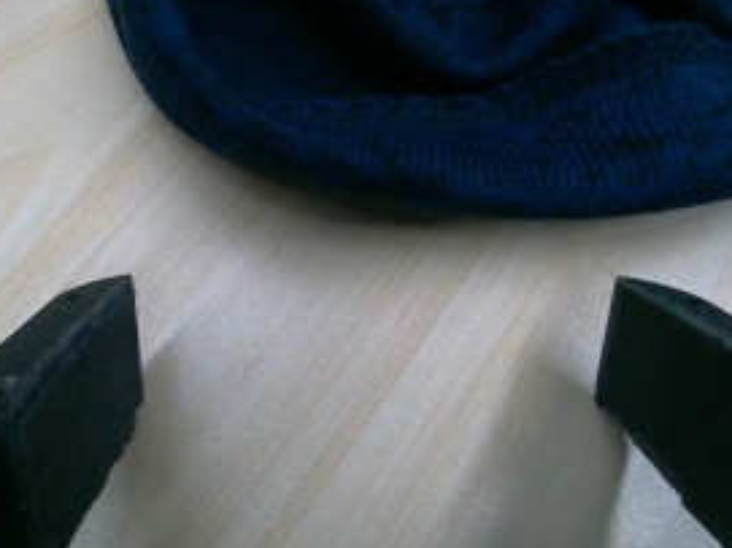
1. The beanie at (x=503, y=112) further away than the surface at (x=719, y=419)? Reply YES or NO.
YES
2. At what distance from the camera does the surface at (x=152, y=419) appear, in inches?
Close to 4.0 inches.
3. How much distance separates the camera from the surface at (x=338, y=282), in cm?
Somewhere near 11.5 centimeters.
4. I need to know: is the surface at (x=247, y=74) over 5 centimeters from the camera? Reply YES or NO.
YES
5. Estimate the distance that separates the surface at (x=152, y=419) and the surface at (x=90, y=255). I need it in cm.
Looks like 3.7 centimeters.
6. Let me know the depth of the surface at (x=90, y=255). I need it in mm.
That's 113 millimeters.
